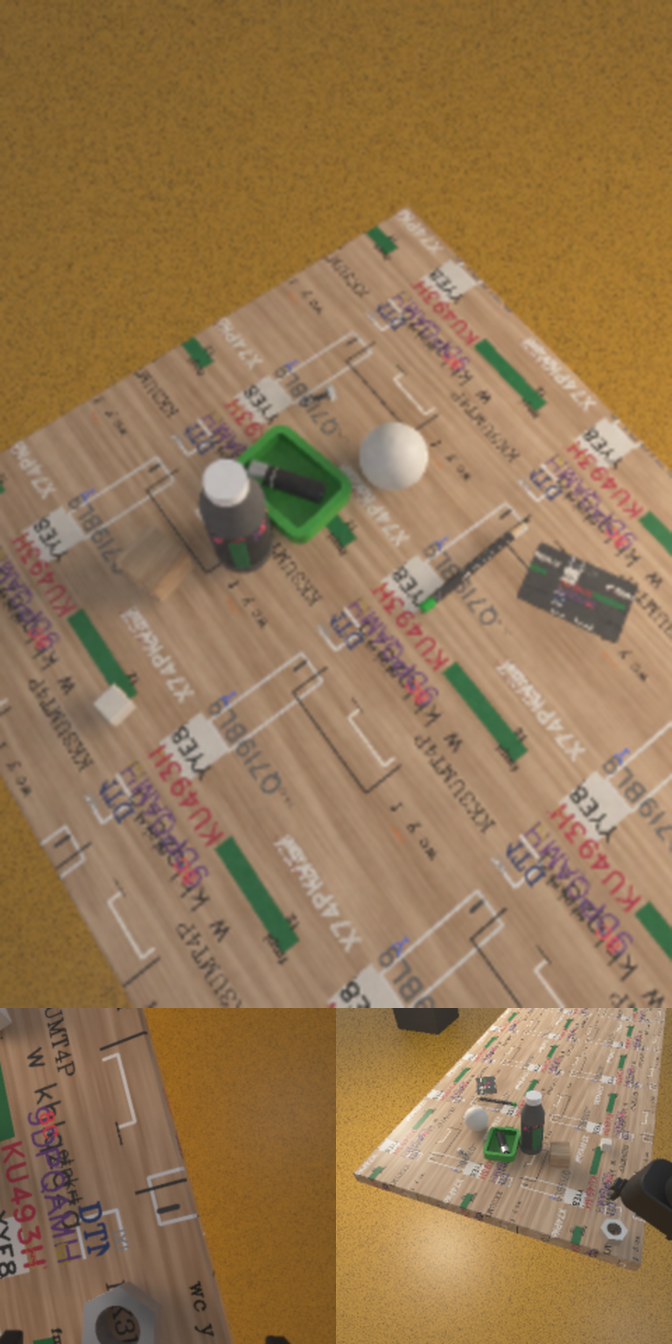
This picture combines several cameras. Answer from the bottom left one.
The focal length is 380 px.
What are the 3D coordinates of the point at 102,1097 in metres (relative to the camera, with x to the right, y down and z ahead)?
(-0.040, -0.048, 0.233)

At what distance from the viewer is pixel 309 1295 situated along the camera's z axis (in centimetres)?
102.1

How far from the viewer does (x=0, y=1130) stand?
0.793ft

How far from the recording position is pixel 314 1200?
1047 millimetres

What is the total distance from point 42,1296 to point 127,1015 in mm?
179

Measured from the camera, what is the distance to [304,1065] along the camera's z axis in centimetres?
109.2

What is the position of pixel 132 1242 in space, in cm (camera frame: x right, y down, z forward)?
(-2.1, 3.8, 22.0)

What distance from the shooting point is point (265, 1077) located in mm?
1103

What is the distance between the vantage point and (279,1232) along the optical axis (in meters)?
1.049

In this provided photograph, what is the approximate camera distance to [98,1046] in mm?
237

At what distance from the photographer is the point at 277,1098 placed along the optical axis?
3.582 feet

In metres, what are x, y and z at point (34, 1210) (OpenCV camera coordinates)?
(-0.084, 0.022, 0.231)

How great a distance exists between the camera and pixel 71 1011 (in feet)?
0.798
